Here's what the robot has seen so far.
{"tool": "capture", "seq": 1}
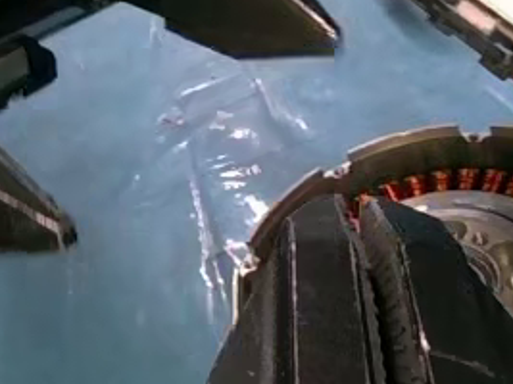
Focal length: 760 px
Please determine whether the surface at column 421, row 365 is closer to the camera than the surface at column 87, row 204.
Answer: yes
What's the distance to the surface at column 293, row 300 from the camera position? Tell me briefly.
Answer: 72 mm, roughly.
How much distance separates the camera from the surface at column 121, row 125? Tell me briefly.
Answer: Maybe 307 mm.
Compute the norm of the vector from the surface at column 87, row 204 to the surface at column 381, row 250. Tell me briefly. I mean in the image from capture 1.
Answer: About 207 mm.
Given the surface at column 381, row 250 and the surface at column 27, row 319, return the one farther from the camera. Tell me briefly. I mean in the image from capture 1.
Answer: That's the surface at column 27, row 319.
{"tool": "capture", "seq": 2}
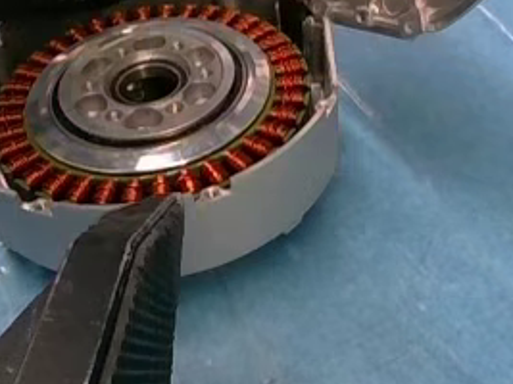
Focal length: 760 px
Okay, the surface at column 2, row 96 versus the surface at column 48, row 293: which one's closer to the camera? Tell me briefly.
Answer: I'd say the surface at column 48, row 293.
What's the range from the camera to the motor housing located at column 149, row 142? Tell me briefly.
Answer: About 174 mm from the camera.
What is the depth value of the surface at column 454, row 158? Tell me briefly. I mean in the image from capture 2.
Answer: The surface at column 454, row 158 sits about 206 mm away.
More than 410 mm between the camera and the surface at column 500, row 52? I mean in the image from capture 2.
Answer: no
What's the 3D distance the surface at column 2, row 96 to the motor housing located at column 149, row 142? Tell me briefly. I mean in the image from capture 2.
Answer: They're about 46 mm apart.
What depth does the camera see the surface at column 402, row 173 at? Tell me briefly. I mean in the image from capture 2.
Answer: 203 mm or so.
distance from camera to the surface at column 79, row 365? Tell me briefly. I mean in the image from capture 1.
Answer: The surface at column 79, row 365 sits about 220 mm away.
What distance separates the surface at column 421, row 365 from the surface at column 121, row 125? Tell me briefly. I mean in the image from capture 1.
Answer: About 255 mm.
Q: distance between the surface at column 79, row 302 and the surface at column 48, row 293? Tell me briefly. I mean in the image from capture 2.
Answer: It comes to 4 mm.
